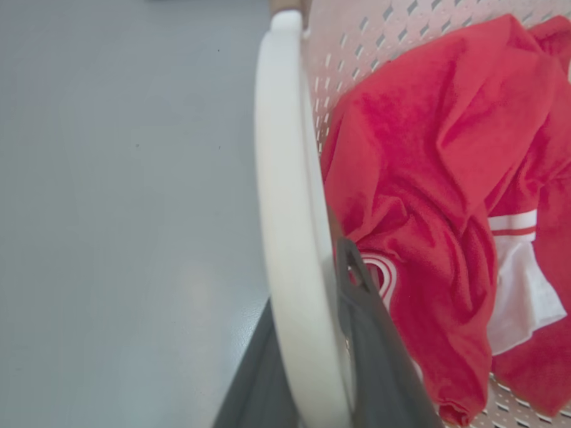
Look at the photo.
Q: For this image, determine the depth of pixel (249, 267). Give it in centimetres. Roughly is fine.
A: 20 centimetres
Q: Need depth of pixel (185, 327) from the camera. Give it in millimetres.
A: 205 millimetres
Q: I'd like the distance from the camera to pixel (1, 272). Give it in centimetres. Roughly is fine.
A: 22 centimetres
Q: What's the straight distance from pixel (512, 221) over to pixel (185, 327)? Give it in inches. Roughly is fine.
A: 8 inches
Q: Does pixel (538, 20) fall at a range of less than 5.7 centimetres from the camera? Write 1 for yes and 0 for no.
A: 0
